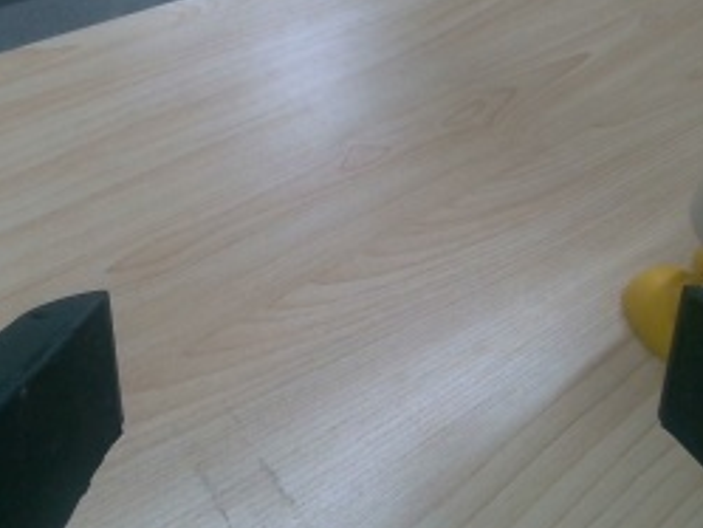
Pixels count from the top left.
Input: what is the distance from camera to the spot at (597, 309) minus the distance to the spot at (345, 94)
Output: -7.6 cm.
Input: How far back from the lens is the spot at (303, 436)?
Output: 22.7 cm.
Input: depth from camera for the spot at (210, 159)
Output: 31.2 cm.
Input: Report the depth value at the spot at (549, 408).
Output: 24.5 cm.
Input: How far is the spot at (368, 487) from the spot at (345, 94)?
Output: 22.4 cm.
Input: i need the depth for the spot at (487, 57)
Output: 39.2 cm.
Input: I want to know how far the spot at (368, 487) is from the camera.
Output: 21.8 cm.
